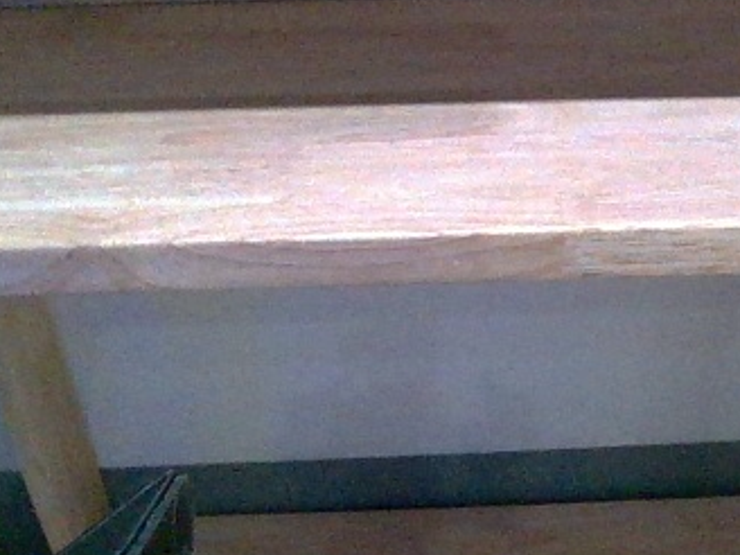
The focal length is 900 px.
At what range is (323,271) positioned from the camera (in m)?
0.275

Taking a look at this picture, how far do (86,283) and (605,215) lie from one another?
16.0cm

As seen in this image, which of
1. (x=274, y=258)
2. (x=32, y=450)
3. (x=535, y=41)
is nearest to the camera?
(x=274, y=258)

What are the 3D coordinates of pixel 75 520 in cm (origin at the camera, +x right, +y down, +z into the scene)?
(-22.2, 18.5, 70.8)

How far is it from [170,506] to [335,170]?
227 millimetres

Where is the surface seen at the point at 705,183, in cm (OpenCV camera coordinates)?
(11.0, -3.1, 28.5)

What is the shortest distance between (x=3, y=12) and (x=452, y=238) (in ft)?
1.252

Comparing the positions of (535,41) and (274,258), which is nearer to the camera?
(274,258)

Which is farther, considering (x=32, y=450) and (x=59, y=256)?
(x=32, y=450)

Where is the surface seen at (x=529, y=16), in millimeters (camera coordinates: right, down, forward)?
(84, -138, 471)

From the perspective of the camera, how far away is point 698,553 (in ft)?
2.143

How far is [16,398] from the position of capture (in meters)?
0.626

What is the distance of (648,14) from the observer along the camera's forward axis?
18.26 inches

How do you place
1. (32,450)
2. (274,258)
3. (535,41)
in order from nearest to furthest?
1. (274,258)
2. (535,41)
3. (32,450)

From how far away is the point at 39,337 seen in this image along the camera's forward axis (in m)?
0.644

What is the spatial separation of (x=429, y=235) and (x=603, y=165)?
76mm

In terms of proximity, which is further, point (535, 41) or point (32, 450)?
point (32, 450)

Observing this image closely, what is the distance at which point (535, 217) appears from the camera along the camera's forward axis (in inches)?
10.73

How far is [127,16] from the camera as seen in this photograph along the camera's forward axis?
0.516 metres

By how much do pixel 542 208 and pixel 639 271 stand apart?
0.036m

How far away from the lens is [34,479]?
0.665 metres

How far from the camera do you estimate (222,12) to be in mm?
511

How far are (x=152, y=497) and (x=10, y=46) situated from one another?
432 mm
